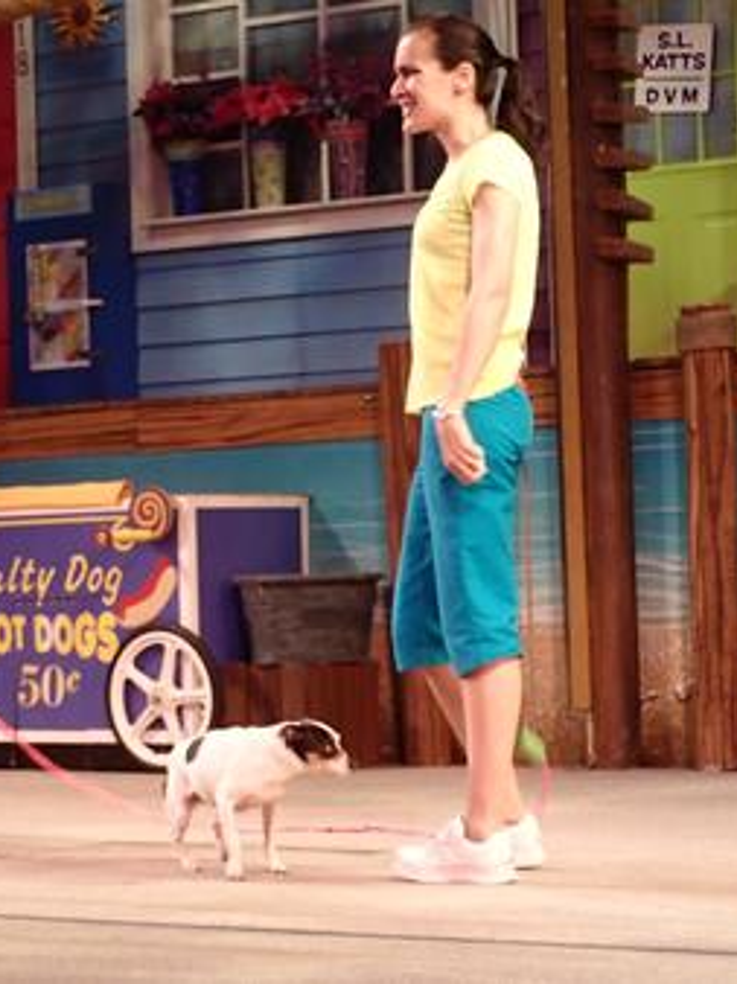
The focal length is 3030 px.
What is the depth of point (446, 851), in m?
5.959
